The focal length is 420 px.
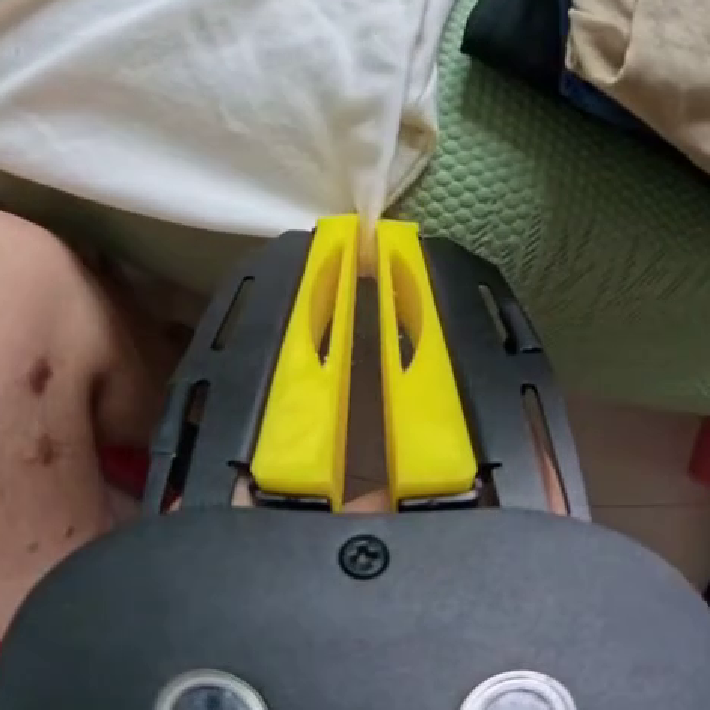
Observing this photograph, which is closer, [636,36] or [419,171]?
[636,36]

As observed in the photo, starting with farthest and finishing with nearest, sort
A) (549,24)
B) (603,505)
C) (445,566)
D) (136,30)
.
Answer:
1. (603,505)
2. (136,30)
3. (549,24)
4. (445,566)

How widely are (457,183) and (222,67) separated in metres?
0.14

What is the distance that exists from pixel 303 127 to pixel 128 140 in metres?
0.10

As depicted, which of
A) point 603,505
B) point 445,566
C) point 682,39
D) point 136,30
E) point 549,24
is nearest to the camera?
point 445,566

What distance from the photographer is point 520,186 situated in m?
0.19

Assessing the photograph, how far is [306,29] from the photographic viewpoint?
6.67 inches

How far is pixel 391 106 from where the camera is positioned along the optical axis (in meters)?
0.17

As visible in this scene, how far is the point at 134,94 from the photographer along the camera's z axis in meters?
0.18

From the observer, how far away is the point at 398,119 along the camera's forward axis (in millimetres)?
166

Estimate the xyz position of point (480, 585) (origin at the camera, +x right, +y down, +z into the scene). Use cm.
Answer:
(1.5, 3.1, 5.1)

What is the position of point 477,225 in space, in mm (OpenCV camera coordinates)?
(61, -63, 197)

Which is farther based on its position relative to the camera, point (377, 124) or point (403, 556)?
point (377, 124)

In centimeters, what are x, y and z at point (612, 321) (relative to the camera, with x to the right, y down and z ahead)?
(14.9, -1.2, 21.9)

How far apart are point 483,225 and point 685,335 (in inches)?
6.26

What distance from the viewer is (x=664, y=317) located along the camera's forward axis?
0.704 feet

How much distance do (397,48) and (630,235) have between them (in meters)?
0.16

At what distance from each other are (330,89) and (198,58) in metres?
0.08

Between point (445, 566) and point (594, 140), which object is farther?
point (594, 140)

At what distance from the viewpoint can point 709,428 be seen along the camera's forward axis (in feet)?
2.50

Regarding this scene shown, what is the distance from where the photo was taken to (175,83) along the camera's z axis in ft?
0.59

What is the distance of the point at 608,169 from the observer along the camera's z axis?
0.18 meters

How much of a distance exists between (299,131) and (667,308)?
0.23 meters
